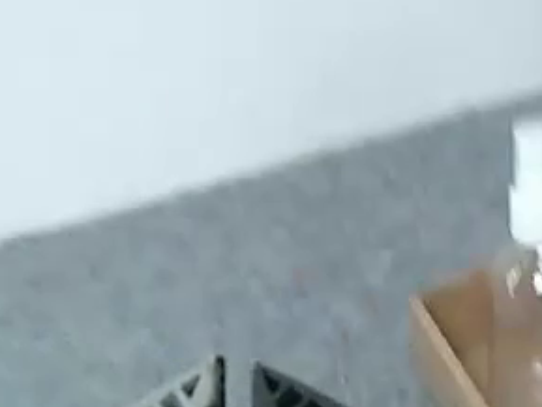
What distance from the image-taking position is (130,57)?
19.17 inches

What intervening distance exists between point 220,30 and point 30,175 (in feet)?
0.475

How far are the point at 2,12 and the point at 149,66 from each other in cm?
8.1

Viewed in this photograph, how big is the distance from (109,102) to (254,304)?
162 mm

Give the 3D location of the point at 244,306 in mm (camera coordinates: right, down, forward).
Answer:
(-13, 51, 419)

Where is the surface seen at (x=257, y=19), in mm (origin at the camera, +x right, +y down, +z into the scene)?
(-7, -104, 487)

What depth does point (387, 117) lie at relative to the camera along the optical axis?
0.532 m

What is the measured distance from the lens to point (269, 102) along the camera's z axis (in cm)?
51.9

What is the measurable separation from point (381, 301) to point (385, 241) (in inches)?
1.68

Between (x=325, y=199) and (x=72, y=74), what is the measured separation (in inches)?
6.26

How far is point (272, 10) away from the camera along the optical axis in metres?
0.485

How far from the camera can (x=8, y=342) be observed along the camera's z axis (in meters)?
0.433

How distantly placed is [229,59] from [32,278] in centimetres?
16.7

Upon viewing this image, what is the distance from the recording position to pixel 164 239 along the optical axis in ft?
1.528

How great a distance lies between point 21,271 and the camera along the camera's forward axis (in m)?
0.471

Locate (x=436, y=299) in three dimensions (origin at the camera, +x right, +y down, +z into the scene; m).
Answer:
(0.074, 0.043, 0.374)

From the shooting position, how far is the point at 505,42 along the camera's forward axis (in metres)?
0.521

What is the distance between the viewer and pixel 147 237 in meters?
0.470
